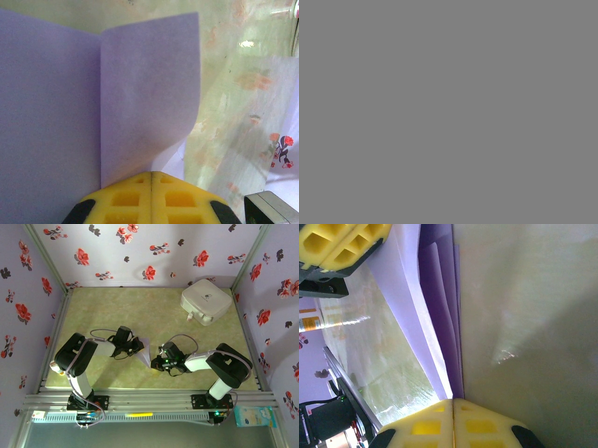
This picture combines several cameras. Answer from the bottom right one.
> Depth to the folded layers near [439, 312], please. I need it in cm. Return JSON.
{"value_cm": 8.6}
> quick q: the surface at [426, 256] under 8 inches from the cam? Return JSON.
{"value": true}
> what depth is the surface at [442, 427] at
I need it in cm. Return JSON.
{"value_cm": 6.5}
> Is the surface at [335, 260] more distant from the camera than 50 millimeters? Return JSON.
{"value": true}
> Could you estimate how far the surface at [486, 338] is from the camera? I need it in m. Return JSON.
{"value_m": 0.071}
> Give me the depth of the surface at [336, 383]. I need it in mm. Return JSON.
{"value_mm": 494}
